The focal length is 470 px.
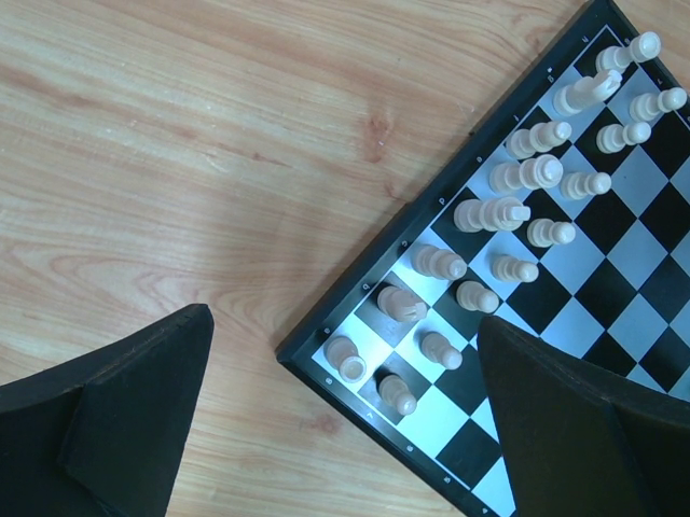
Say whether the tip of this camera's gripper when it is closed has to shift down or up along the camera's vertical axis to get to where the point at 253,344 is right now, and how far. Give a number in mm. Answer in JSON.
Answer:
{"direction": "down", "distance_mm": 28}

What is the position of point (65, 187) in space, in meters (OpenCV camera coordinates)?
(-0.143, -0.036, 0.235)

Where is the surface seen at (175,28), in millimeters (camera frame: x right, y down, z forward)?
(-88, -119, 240)

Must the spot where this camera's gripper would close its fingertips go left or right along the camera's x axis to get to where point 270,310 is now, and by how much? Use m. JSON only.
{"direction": "left", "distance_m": 0.041}

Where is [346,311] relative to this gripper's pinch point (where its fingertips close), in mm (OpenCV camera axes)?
(2, 9, 103)

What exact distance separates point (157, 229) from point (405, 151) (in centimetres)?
14.3

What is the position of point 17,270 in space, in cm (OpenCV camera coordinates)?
(-16.7, 0.6, 23.4)

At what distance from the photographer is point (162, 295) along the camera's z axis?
24.8cm

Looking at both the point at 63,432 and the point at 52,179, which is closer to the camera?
the point at 63,432

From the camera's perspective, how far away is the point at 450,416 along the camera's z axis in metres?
0.267

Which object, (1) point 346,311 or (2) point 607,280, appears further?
(2) point 607,280

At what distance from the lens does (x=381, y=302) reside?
0.249m

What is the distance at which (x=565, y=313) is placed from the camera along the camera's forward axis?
10.83 inches

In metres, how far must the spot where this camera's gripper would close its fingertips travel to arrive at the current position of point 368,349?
0.111

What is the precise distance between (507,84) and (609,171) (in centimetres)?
8.0

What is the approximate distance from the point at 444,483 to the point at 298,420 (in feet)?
0.307

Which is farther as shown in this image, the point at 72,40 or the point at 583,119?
the point at 583,119

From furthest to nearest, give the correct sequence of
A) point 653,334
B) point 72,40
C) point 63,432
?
point 653,334 > point 72,40 > point 63,432

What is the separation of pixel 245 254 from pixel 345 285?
0.057 m

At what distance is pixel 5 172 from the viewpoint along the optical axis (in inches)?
9.05

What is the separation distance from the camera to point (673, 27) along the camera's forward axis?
294mm

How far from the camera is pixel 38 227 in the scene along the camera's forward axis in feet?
0.769

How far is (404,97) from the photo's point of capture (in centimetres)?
26.5

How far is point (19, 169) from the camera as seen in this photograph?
0.231m

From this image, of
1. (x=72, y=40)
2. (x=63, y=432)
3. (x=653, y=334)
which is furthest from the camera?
(x=653, y=334)

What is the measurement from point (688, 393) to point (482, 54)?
251mm

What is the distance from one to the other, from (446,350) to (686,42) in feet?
0.840
